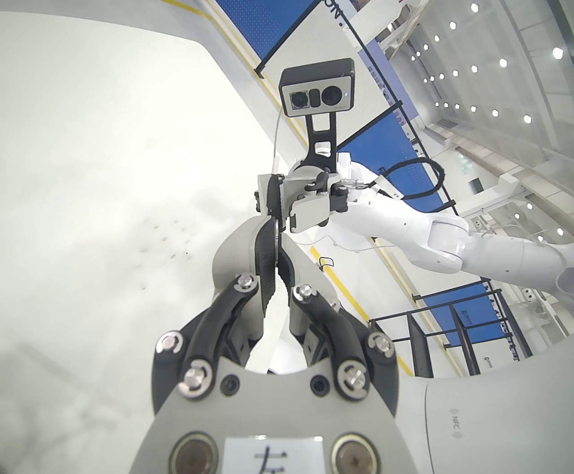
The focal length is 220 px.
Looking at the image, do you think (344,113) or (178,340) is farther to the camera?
(344,113)

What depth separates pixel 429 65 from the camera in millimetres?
4883

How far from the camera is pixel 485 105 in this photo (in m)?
4.446

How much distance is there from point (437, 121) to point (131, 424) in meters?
7.721

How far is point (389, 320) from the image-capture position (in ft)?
8.345

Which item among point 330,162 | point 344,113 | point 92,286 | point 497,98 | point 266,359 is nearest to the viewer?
point 92,286

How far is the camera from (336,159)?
0.845 feet

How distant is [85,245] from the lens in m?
0.206

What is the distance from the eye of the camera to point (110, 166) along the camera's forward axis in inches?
9.90

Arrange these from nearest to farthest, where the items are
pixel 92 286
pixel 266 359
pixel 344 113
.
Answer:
pixel 92 286, pixel 266 359, pixel 344 113

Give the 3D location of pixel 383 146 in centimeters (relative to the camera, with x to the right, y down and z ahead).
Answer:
(129.5, -112.8, 260.6)

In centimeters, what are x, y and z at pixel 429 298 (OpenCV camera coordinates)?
(246.5, 99.8, 339.9)

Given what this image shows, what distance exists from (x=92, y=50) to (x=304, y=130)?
9.513ft

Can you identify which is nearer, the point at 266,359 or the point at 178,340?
the point at 178,340

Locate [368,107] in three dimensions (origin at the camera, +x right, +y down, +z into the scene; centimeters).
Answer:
(104.8, -151.1, 242.6)

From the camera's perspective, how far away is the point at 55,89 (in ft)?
0.747

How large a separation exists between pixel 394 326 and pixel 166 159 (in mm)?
3077

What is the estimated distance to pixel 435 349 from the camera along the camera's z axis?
3.518 m

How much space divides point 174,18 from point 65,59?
2.304 m

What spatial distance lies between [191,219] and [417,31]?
24.006ft

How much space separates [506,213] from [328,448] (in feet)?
21.531

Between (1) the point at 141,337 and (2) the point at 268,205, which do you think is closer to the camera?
(2) the point at 268,205

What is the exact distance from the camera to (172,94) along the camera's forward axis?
14.99 inches
